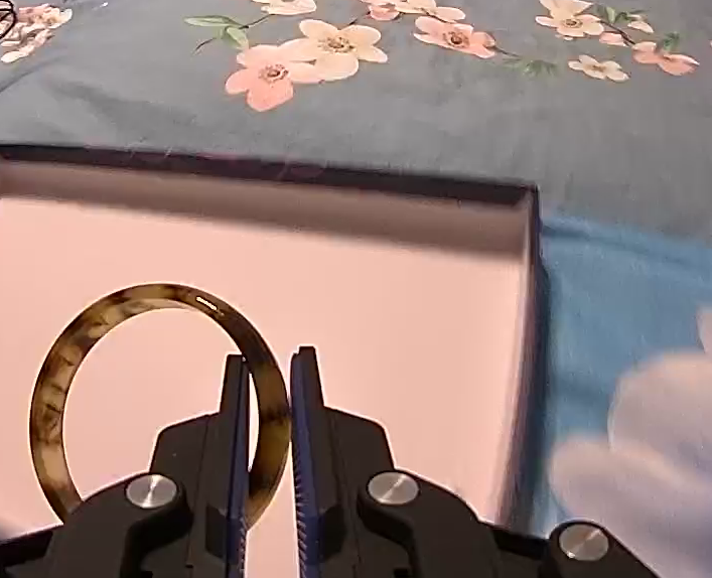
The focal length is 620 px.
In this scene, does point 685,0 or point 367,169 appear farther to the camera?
point 685,0

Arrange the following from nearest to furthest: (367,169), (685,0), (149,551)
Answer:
(149,551) → (367,169) → (685,0)

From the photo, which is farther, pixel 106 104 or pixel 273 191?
pixel 106 104

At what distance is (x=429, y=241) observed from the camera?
266 mm

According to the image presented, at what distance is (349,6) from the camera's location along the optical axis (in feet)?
1.945

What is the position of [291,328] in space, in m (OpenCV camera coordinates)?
(-0.025, 0.016, 0.241)

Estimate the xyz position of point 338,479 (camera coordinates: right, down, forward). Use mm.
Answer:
(-2, 28, 88)

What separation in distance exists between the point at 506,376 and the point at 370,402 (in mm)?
50

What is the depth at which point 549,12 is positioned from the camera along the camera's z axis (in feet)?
2.192

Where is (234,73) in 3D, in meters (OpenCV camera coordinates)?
(-0.101, -0.182, 0.494)

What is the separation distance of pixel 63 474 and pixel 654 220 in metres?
0.384

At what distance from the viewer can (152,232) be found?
28.5 centimetres

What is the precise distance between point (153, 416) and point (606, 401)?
164 mm

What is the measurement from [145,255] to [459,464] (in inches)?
6.66

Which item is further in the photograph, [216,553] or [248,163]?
[248,163]

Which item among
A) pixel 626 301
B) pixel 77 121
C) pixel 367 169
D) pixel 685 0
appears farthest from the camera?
pixel 685 0

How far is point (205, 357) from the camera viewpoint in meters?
0.233

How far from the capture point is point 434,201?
259 millimetres

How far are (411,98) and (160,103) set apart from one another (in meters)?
0.209

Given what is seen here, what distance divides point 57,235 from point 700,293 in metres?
0.305

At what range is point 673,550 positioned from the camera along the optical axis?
0.549ft

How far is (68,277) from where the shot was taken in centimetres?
26.7

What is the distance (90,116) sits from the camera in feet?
1.607
